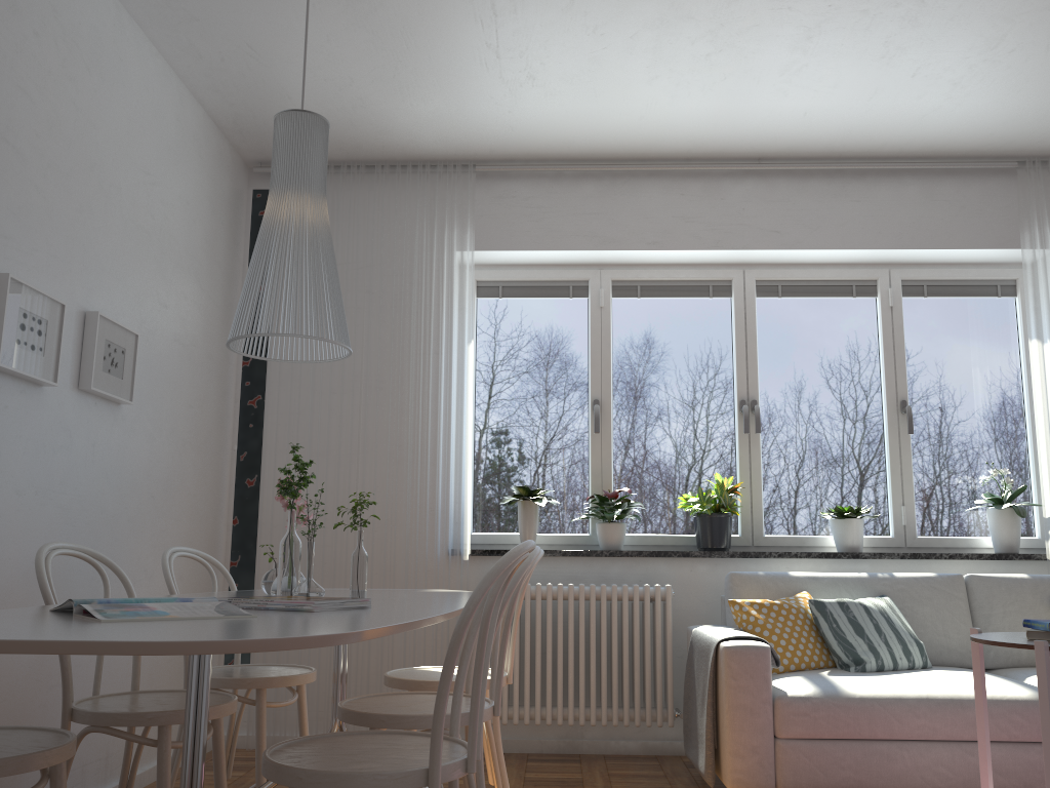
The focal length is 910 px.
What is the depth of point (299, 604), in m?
1.979
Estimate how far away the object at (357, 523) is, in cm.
249.8
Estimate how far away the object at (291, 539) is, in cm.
260.8
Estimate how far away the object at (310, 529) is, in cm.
237.0
